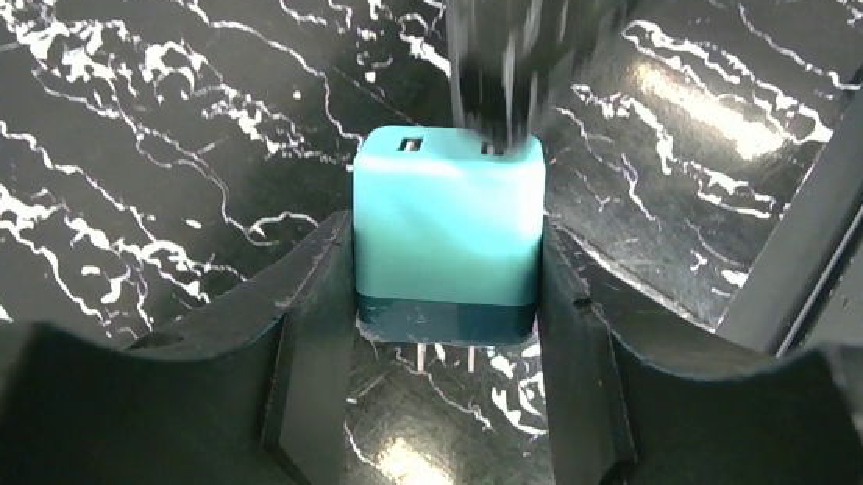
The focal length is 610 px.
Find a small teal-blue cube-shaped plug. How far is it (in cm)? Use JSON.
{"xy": [447, 208], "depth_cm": 12.4}
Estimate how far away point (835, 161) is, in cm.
36.5
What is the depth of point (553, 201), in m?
0.366
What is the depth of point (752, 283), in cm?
35.1
